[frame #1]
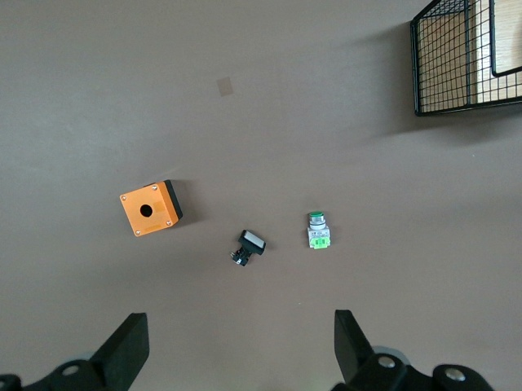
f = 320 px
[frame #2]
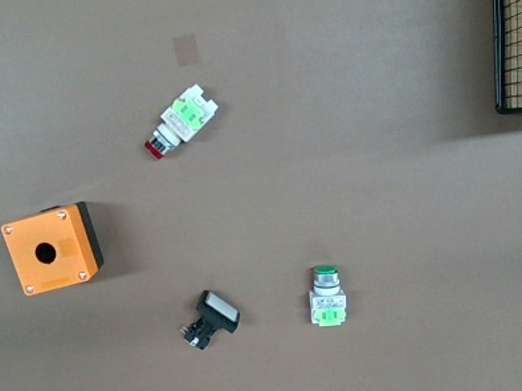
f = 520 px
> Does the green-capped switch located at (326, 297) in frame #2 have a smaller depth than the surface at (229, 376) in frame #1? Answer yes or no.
Yes.
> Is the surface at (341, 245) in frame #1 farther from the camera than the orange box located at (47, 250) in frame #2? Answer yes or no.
Yes.
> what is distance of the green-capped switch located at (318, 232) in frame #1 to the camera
Around 57.5 cm.
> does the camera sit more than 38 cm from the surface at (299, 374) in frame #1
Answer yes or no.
Yes.
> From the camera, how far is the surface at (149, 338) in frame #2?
Around 58.8 cm.
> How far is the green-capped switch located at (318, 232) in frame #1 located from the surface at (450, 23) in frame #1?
Around 38.8 cm.
